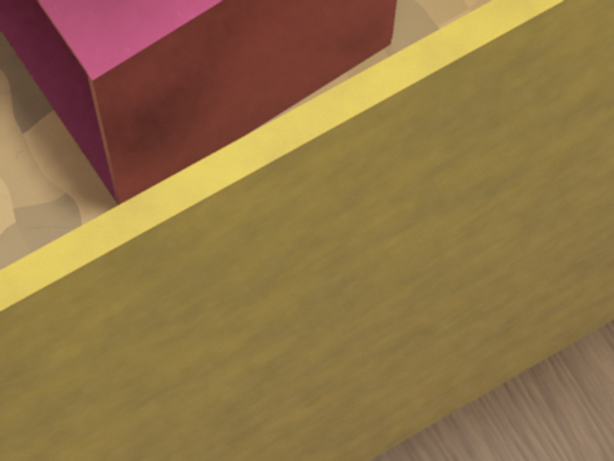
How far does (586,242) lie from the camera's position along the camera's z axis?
1971mm

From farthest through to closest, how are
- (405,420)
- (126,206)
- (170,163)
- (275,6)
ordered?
(405,420) > (170,163) > (275,6) > (126,206)

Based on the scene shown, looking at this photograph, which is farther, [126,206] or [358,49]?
[358,49]

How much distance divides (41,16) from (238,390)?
0.319m

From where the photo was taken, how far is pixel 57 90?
5.742 ft

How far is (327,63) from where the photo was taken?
5.635ft

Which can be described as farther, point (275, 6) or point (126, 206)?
point (275, 6)

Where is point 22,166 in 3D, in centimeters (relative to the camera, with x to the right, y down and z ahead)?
(-21.2, -4.8, 173.9)

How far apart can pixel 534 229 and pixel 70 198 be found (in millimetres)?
361

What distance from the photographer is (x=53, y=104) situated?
68.78 inches

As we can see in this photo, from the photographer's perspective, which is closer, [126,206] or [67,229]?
[126,206]

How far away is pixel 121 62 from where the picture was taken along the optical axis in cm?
146.3

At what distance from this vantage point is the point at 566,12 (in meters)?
1.328

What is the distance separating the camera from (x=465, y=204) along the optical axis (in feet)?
5.283

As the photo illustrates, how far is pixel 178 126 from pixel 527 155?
0.246 meters

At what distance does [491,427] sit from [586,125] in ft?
2.745

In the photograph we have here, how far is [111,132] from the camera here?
1.563m

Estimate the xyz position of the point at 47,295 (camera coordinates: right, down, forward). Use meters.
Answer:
(-0.141, 0.035, 1.271)

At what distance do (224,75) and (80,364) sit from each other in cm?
26.5

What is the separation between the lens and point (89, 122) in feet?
5.719

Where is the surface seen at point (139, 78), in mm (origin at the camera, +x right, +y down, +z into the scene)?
(-108, -98, 1506)

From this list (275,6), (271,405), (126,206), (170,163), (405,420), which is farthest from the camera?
(405,420)

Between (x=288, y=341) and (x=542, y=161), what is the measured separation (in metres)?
0.229
